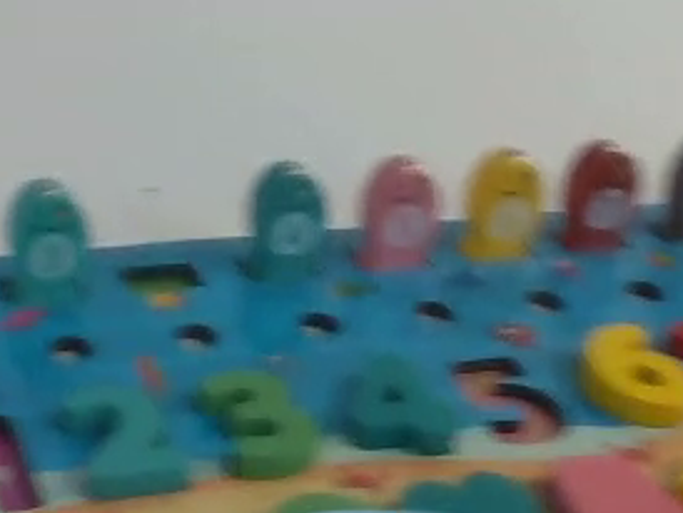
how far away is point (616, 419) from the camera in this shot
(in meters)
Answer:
Approx. 0.445 meters.
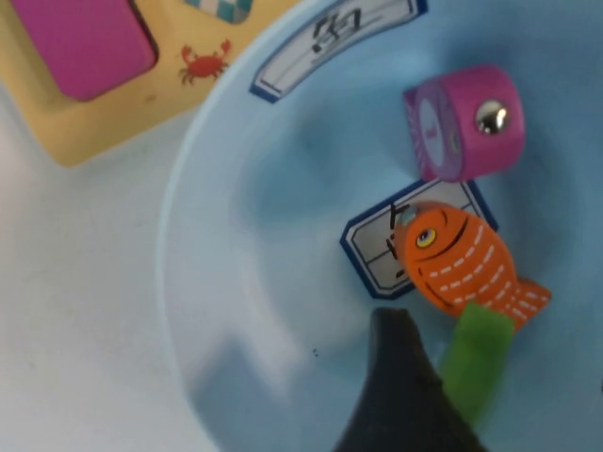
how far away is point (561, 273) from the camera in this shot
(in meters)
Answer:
Approx. 0.154 meters.
